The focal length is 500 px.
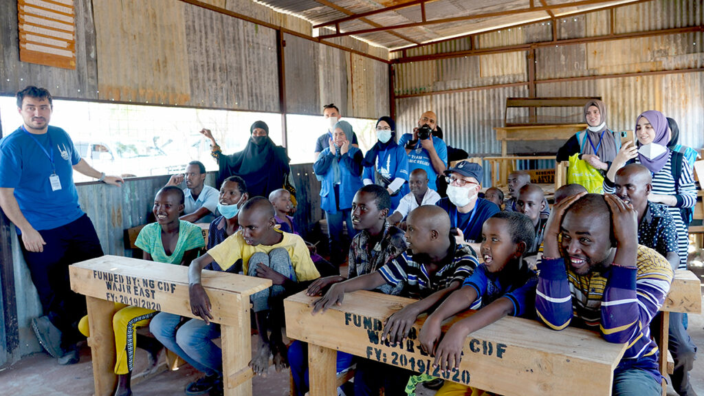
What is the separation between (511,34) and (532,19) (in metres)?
0.52

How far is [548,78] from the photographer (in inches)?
404

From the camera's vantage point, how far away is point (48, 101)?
384cm

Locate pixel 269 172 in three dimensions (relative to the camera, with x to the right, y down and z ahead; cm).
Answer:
(-100, -31, 608)

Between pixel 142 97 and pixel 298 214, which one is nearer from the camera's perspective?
pixel 142 97

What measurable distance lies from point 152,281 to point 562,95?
9.58 metres

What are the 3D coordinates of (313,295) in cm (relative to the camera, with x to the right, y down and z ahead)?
(-17, 44, 224)

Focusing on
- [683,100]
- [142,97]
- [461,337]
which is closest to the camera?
[461,337]

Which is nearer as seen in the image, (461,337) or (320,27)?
(461,337)

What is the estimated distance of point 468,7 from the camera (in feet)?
26.9

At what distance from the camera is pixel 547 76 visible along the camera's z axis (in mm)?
10273

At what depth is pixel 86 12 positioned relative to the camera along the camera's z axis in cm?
470

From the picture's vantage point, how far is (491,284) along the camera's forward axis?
6.82ft

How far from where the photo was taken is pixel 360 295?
2229 millimetres

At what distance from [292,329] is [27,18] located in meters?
3.69

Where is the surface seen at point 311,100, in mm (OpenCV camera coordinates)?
(-664, -1618, 8305)

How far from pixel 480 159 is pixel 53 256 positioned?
7393 millimetres

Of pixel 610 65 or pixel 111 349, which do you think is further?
pixel 610 65

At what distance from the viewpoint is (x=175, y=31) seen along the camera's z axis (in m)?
5.74

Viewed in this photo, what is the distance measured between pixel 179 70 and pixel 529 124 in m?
6.73

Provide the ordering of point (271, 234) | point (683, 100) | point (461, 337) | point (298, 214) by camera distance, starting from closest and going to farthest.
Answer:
point (461, 337)
point (271, 234)
point (298, 214)
point (683, 100)

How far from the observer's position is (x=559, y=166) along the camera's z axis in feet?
20.1

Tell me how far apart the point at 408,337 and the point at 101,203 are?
3.99m
